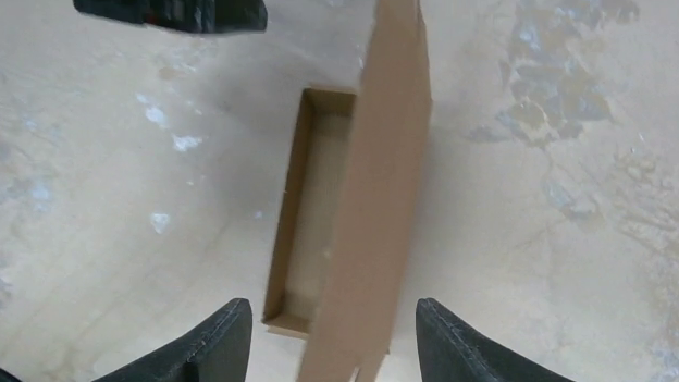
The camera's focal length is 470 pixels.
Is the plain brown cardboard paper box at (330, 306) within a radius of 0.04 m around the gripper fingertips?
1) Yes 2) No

2

